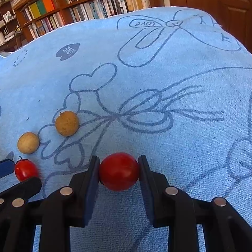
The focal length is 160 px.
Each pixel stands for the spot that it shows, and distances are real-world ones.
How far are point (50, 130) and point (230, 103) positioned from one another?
21.5 cm

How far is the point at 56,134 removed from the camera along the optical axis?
0.181 meters

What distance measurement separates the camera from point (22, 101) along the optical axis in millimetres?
243

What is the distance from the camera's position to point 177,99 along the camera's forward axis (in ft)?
0.570

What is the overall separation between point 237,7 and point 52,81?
1.230m

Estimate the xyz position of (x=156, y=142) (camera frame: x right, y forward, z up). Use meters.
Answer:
(0.028, 0.148, -0.015)

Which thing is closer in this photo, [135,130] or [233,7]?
[135,130]

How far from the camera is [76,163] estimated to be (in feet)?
0.493

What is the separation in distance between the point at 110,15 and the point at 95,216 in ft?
4.281

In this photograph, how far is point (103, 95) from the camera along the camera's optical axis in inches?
7.95

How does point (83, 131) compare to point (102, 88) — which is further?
point (102, 88)

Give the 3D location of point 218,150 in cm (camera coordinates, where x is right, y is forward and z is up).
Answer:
(8.2, 12.7, -2.2)

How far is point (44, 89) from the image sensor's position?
24.7 cm

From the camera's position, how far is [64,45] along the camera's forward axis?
0.355 meters

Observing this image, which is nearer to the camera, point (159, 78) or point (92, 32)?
point (159, 78)

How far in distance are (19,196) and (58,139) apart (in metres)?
0.085

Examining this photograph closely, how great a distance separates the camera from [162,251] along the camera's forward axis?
8.9cm

